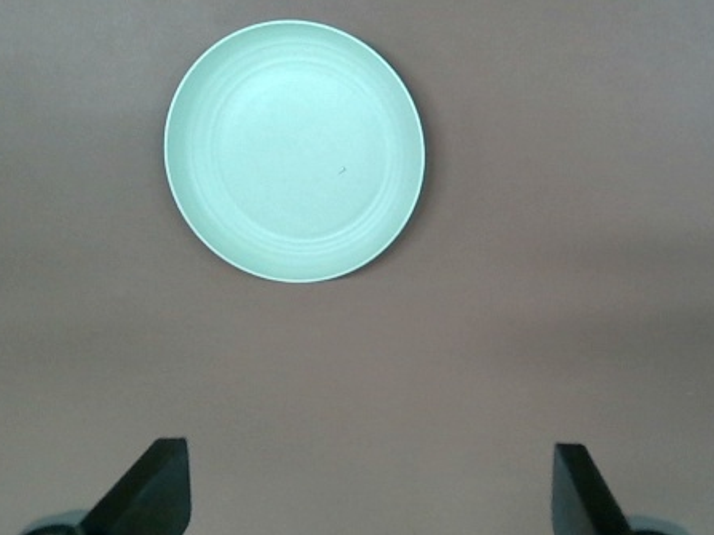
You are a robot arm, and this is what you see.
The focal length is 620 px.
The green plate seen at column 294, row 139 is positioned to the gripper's left.
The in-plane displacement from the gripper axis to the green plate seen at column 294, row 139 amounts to 95 millimeters to the left and 95 millimeters up.
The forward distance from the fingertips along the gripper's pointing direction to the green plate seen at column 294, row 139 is 400 millimeters.
